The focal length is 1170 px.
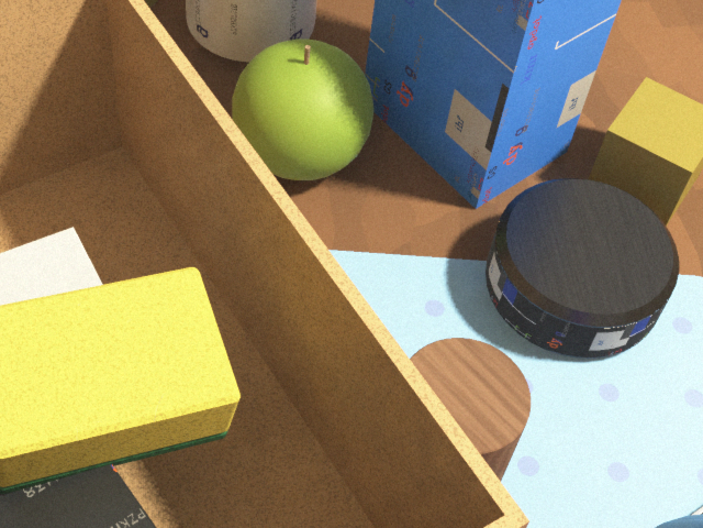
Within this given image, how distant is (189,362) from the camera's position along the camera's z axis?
41.3cm

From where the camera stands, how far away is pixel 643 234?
0.547 meters

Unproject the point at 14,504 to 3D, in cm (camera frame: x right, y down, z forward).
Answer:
(-11.9, 8.5, 41.0)

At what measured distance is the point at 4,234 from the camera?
1.819 ft

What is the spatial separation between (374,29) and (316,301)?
0.661 ft

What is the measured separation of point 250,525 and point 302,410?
0.180ft

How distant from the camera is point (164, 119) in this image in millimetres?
511

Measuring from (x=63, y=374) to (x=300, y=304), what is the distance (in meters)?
0.098

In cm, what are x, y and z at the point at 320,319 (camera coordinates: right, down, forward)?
(-1.2, 2.1, 44.1)

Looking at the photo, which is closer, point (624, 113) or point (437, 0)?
point (437, 0)

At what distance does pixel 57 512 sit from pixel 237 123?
22.5cm

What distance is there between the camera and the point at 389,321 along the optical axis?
21.60 inches

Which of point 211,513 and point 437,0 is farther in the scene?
point 437,0

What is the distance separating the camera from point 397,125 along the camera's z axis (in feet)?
2.015

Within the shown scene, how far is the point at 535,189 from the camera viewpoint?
557 mm

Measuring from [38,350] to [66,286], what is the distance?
8.1 centimetres

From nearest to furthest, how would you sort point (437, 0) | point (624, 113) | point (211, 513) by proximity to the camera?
point (211, 513) < point (437, 0) < point (624, 113)

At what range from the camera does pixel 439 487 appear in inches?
15.93

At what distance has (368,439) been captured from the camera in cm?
44.8

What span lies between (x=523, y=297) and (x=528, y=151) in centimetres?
9.4

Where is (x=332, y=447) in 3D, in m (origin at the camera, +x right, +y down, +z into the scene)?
(-0.008, 0.077, 0.491)

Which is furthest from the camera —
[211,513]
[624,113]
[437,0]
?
[624,113]
